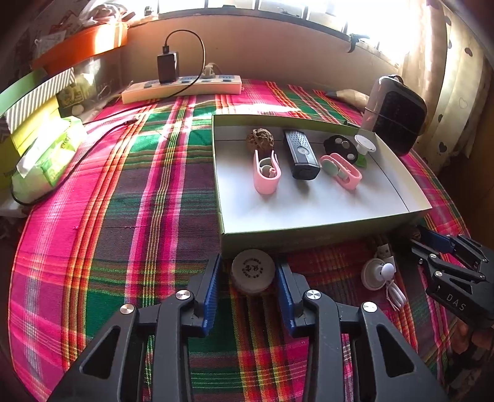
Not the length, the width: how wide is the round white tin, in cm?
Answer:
2.9 centimeters
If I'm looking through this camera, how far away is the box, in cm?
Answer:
12.5 centimeters
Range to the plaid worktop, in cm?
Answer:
14.2 centimeters
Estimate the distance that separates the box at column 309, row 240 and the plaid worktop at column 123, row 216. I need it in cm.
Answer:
15.2 centimeters
